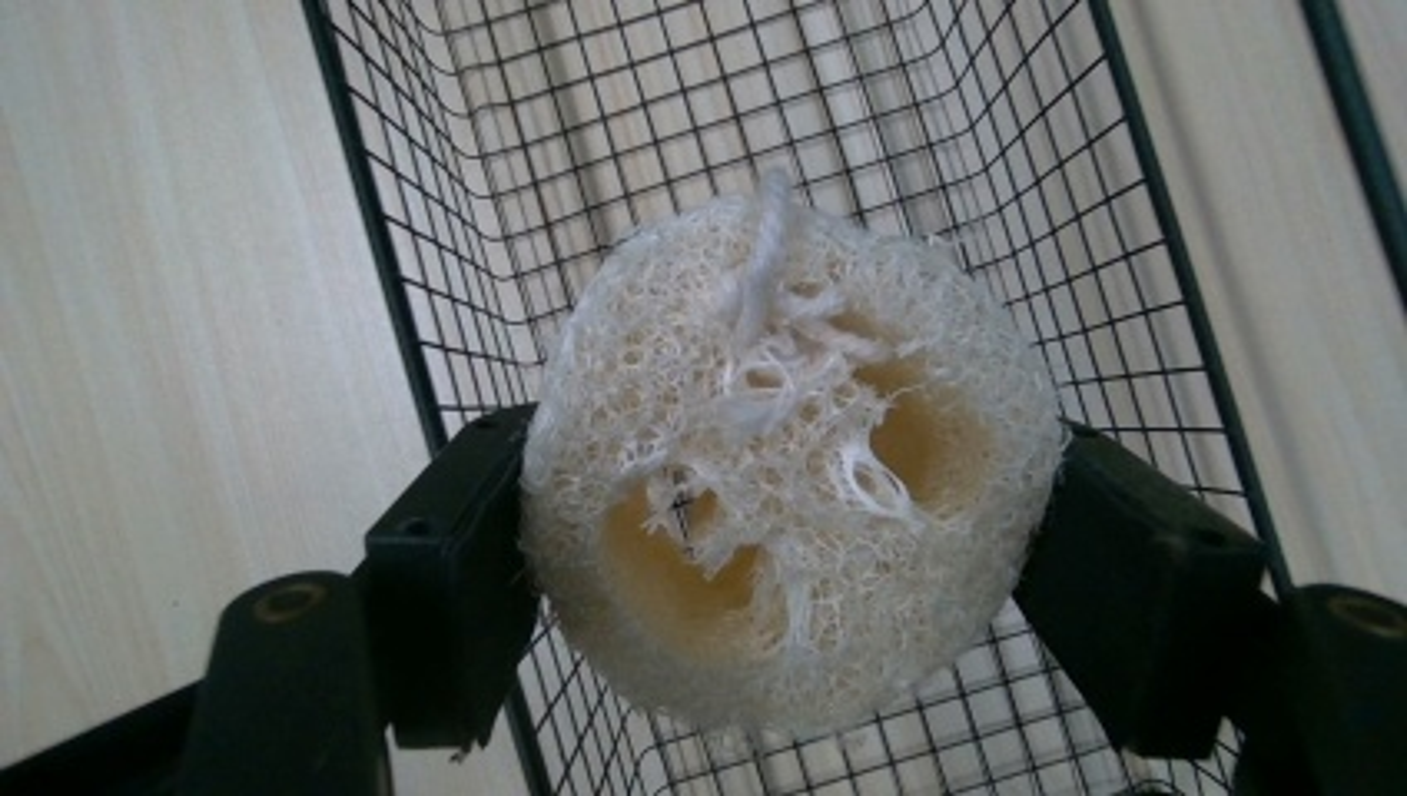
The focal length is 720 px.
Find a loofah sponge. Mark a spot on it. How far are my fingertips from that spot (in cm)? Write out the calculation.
Where the fingertips would meet: pixel (759, 439), depth ≈ 11.2 cm
Loofah sponge: pixel (798, 439), depth ≈ 6.6 cm
Ahead = object depth - fingertip depth = 6.6 - 11.2 = -4.6 cm
Right of the fingertips ≈ 0.0 cm
Down from the fingertips ≈ -0.3 cm
Distance = √(ahead² + right² + down²) = √((-4.6)² + 0.0² + (-0.3)²) = 4.6 cm
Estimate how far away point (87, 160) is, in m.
0.22
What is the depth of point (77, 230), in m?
0.22
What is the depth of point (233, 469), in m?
0.22
